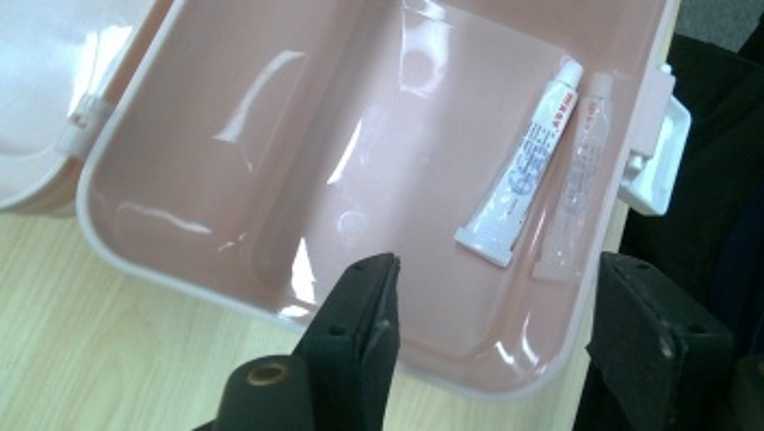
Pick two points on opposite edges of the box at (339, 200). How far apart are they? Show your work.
Real span ≈ 16.5 cm
Opposite edges: (76, 200), (613, 200)
Span in pixels = 613 - 76 = 537 px
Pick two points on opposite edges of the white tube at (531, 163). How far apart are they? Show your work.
Real span ≈ 11.1 cm
Opposite edges: (480, 252), (575, 89)
Span in pixels = sqrt((575 - 480)^2 + (252 - 89)^2) = 189 px
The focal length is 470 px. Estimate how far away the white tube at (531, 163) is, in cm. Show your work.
Depth = focal length * real span / span in pixels = 470 * 11.1 / 189 = 27.6 cm
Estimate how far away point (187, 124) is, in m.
0.176
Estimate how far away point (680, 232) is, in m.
0.351
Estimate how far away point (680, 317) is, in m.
0.077
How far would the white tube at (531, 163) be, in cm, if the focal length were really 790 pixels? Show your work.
Depth = focal length * real span / span in pixels = 790 * 11.1 / 189 = 46.4 cm
